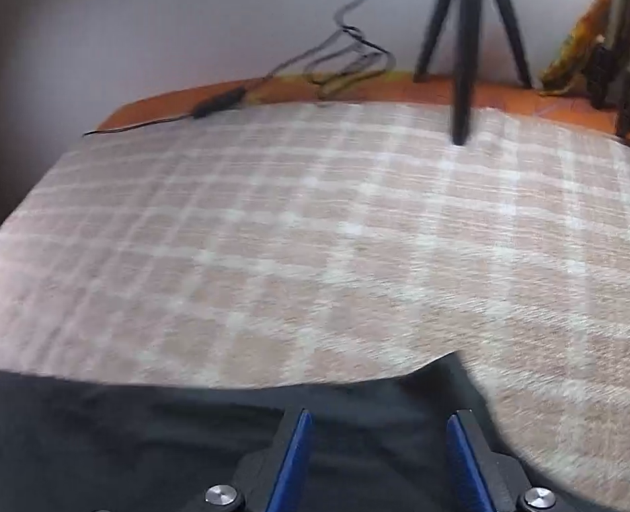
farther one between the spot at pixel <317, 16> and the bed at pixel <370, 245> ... The spot at pixel <317, 16>
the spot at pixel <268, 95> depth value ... 43.0 centimetres
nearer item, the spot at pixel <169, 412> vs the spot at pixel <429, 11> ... The spot at pixel <169, 412>
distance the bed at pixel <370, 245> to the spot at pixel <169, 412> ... 15.8 centimetres
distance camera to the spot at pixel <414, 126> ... 33.9 centimetres
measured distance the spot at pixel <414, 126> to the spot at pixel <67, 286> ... 33.0 centimetres
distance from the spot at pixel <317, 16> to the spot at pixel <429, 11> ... 11.0 centimetres
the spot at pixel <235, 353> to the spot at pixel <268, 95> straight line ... 30.2 centimetres
